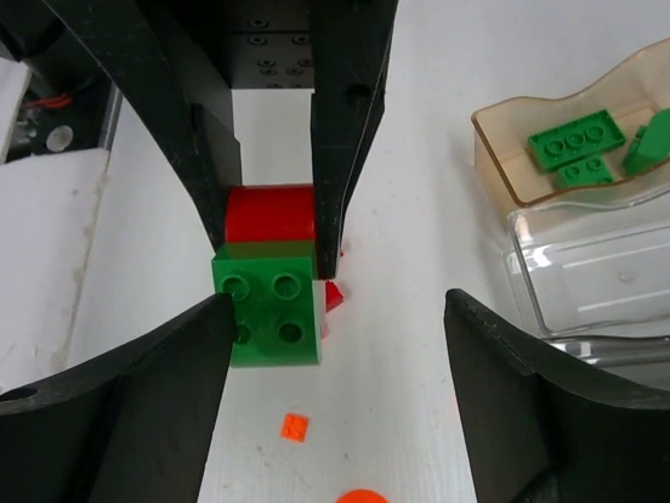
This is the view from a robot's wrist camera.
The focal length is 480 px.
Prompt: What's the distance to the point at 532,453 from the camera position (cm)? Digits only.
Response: 7.5

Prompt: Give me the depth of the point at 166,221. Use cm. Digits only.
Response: 43.4

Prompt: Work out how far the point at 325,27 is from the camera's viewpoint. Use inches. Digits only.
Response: 4.7

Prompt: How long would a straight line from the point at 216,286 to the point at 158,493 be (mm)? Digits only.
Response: 70

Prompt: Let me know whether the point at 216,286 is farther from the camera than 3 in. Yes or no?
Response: Yes.

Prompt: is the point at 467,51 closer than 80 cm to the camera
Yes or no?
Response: Yes.

